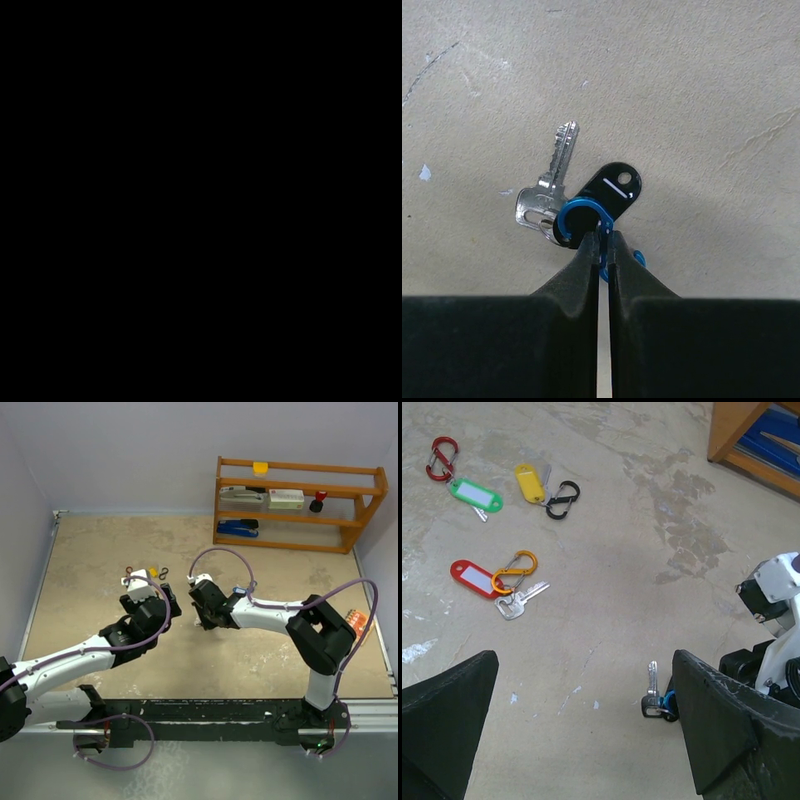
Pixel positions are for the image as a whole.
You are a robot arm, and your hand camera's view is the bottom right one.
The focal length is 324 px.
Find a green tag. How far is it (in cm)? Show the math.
Location: (476, 494)
Edges: (451, 484), (501, 507)
Span in the image = sqrt((501 - 451)**2 + (507 - 484)**2) = 55 px
Physical span ~ 5.0 cm
Depth = focal length * physical span / span in the image = 324 * 5.0 / 55 = 29.5 cm
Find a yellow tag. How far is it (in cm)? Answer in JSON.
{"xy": [529, 482], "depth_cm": 32.8}
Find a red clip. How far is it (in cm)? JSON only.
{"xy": [441, 458], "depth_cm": 30.5}
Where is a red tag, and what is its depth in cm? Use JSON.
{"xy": [473, 578], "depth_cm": 28.1}
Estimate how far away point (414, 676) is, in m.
0.25
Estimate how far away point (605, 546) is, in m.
0.34
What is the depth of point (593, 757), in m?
0.27
